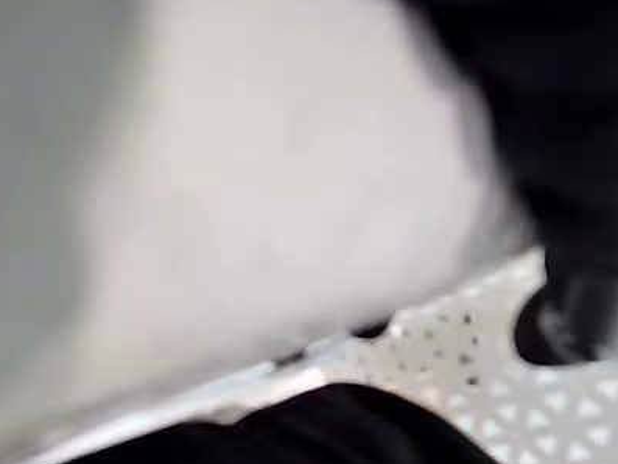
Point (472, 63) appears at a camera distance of six centimetres.
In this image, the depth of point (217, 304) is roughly six centimetres.
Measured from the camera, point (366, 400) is twelve centimetres away.
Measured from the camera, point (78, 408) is six centimetres away.
